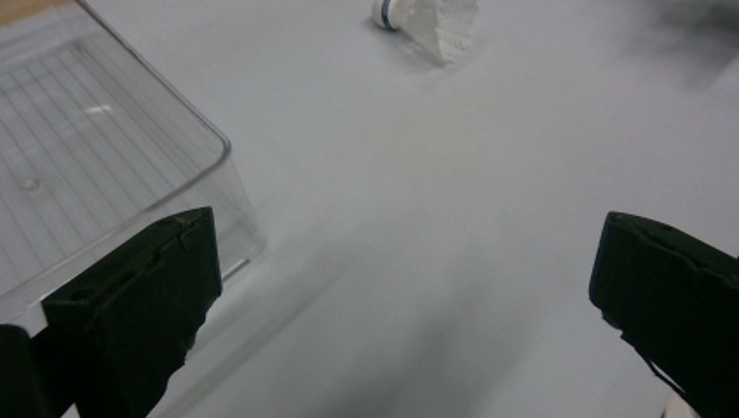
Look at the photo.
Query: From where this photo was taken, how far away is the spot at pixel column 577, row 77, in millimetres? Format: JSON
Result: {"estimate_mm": 291}
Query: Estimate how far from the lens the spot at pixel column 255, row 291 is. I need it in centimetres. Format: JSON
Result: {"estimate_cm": 19.2}
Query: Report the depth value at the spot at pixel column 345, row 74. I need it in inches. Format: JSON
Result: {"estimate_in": 11.1}
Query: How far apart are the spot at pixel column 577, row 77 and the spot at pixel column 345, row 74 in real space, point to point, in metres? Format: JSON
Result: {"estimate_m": 0.179}
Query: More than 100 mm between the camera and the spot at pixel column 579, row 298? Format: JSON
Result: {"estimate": true}
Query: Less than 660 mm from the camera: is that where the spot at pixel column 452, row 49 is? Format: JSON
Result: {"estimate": true}
